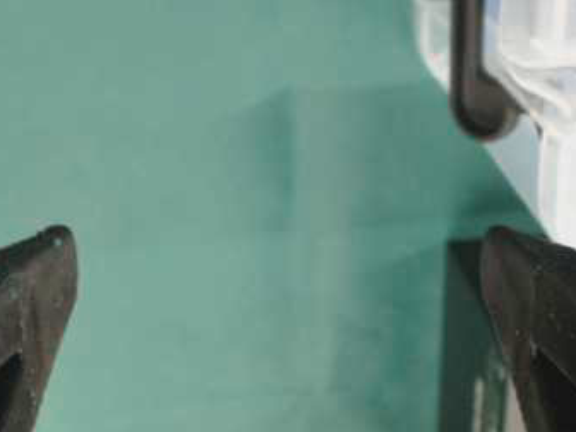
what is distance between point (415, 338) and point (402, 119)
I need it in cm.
approximately 9.9 cm

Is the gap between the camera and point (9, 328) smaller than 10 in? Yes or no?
yes

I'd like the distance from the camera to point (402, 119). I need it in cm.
approximately 41.8 cm

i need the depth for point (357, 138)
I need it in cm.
approximately 41.9 cm

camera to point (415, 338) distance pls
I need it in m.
approximately 0.460 m

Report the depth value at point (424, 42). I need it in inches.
approximately 15.5 in

